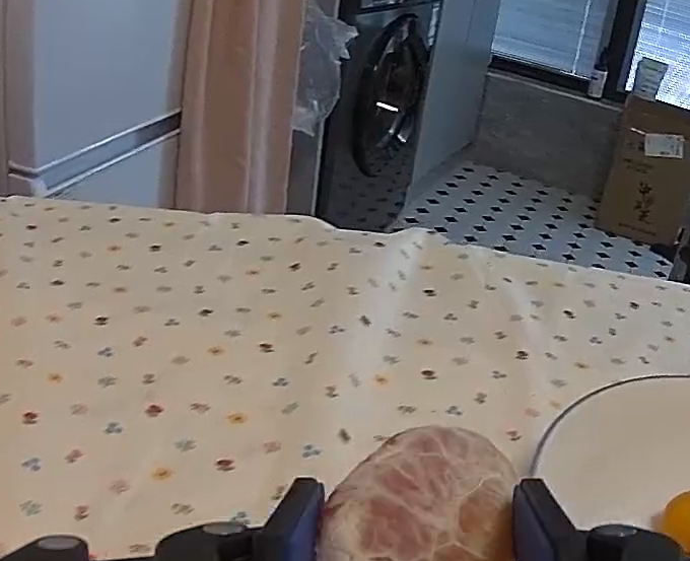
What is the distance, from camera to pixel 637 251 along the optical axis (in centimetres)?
236.2

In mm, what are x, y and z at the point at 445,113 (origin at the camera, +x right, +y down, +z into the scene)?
(324, -551, 2424)

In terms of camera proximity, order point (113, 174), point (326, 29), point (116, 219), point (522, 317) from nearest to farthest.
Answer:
point (522, 317) < point (116, 219) < point (113, 174) < point (326, 29)

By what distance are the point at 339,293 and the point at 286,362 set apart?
0.07 m

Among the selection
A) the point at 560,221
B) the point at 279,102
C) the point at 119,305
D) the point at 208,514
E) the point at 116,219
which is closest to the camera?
the point at 208,514

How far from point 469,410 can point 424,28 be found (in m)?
1.78

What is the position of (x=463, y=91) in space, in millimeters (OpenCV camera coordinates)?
(398, -653, 2531)

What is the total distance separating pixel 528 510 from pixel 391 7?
5.734ft

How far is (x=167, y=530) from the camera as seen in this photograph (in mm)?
265

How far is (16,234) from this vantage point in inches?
17.50

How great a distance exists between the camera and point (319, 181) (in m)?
1.70

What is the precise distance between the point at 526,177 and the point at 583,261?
67.6cm

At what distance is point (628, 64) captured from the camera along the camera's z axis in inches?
101.15

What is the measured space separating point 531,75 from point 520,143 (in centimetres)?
26.9

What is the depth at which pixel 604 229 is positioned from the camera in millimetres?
2460

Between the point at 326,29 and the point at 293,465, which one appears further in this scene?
the point at 326,29

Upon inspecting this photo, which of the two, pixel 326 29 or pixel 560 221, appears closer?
pixel 326 29

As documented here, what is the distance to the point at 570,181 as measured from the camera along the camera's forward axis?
8.903ft

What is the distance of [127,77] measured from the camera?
1033mm

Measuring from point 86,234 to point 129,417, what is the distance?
0.18 m

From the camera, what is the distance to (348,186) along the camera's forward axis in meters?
1.84

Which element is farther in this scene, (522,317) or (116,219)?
(116,219)

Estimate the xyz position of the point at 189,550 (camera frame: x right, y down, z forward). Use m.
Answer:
(-0.022, 0.036, 0.096)
